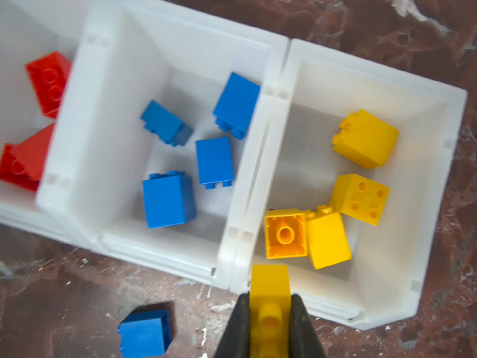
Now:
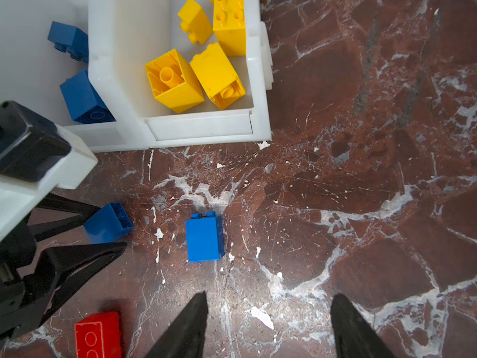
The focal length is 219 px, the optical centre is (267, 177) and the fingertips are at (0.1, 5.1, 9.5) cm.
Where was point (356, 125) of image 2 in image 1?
[429, 318]
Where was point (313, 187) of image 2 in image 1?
out of view
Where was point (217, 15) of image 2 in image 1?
[354, 204]
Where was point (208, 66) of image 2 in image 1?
[325, 236]
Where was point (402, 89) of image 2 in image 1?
out of view
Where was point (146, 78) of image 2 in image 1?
[262, 230]
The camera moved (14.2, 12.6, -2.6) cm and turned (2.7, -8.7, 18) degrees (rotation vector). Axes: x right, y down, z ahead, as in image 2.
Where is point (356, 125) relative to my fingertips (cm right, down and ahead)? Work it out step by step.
Match in image 1: (429, 318)
Lens distortion: small
With the camera's turn undone = (429, 318) rotated by (-2.7, 8.7, -18) degrees = (541, 283)
Disparity in x = 541 - 356 = 185 px
Pixels from centre = 541 - 267 = 274 px
Depth = (focal length * move right - pixels from centre * move ahead) / disparity = (219 * 14.2 - 274 * (-2.6)) / 185 = (3109.8 - (-712.4)) / 185 = 3822.2 / 185 = 20.7 cm
Right of the camera ~ 8.4 cm
Down from the camera ~ -4.6 cm
From the fingertips = (right, down, depth) - fingertips = (8.4, -4.6, 20.7) - (0.1, 5.1, 9.5) = (8.3, -9.7, 11.2) cm
Between the fingers? no
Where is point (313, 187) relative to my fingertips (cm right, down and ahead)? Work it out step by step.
Match in image 1: out of view, so can't triangulate
Depth ~ 21.1 cm
Right of the camera = (x - centre x) * depth / focal length = (313 - 267) * 21.1 / 219 = 4.4 cm
Down from the camera = (y - centre y) * depth / focal length = (187 - 177) * 21.1 / 219 = 1.0 cm
From the fingertips = (right, down, depth) - fingertips = (4.4, 1.0, 21.1) - (0.1, 5.1, 9.5) = (4.3, -4.1, 11.6) cm
Between the fingers? no
